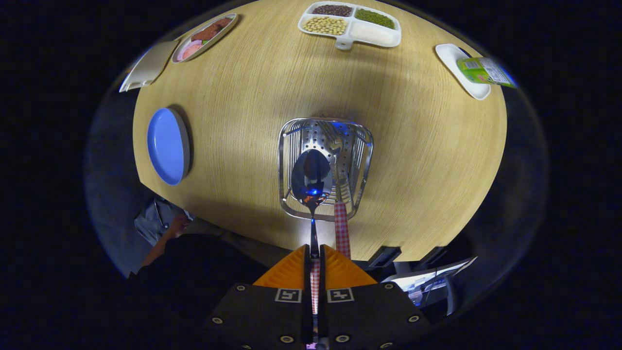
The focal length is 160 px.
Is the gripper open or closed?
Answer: Closed, or nearly so
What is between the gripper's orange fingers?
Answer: A spoon's handle
How far away from the viewer does the wooden tabletop seen at column 427, row 160 sit? A rough figure will do.
Answer: 200 millimetres
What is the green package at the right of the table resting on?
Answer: A white tray
Kindly provide the distance between the wooden tabletop seen at column 427, row 160 and the point at column 208, row 218. A rough figure will do.
Answer: 504 millimetres
